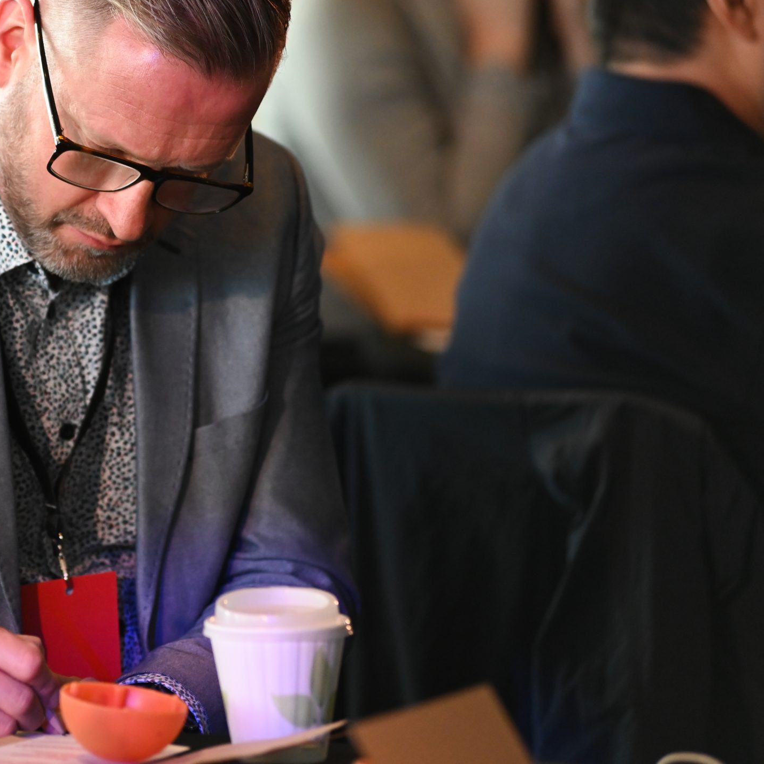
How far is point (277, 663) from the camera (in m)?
3.478
